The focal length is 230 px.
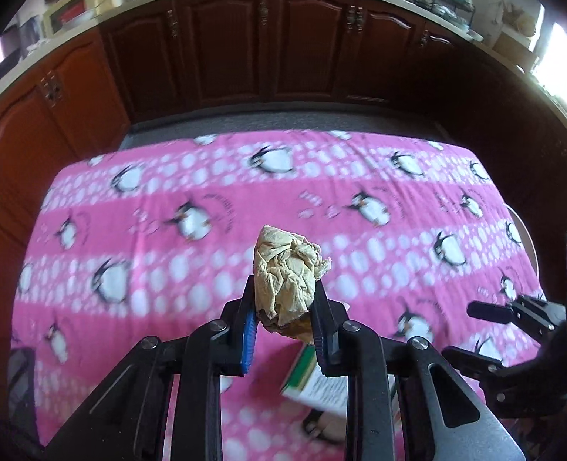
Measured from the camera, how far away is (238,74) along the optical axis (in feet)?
2.998

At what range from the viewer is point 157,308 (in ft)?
0.575

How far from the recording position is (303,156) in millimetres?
270

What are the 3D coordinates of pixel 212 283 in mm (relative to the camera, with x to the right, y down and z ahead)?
(-63, 47, 192)

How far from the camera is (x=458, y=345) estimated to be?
0.547 feet

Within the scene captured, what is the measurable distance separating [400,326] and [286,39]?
44.88 inches

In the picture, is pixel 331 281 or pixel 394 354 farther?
pixel 331 281

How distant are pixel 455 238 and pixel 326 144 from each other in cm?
21.1

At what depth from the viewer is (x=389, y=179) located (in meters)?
0.263

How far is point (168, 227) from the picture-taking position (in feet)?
0.702

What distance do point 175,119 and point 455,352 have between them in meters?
1.389

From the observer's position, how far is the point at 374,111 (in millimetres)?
1220

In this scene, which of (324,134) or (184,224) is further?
(324,134)

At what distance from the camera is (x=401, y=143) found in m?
0.306

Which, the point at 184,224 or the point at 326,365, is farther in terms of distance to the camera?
the point at 184,224

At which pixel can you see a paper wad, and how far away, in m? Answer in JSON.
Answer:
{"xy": [287, 272], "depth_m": 0.100}

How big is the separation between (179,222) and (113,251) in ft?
0.277

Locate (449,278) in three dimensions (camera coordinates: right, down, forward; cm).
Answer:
(18.7, 5.5, 20.4)
